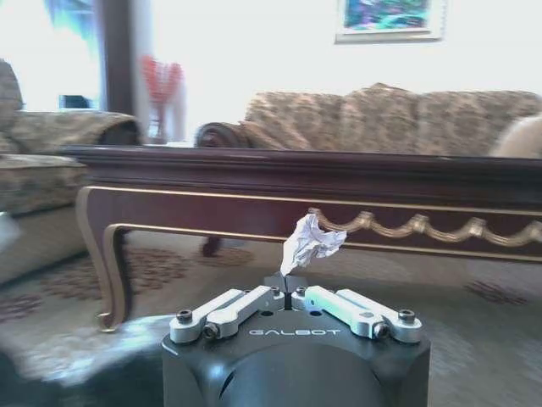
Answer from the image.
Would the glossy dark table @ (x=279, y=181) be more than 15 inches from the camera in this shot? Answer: yes
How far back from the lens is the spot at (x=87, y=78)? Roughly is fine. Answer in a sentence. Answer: The z-distance from the camera to the spot at (x=87, y=78) is 281 centimetres.
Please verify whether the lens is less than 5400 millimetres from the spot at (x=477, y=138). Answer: yes
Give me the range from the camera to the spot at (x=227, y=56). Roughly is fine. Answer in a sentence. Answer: The spot at (x=227, y=56) appears at a camera distance of 286 centimetres.
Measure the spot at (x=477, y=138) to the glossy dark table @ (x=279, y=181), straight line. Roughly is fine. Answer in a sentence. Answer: From the spot at (x=477, y=138) to the glossy dark table @ (x=279, y=181) it is 205 centimetres.
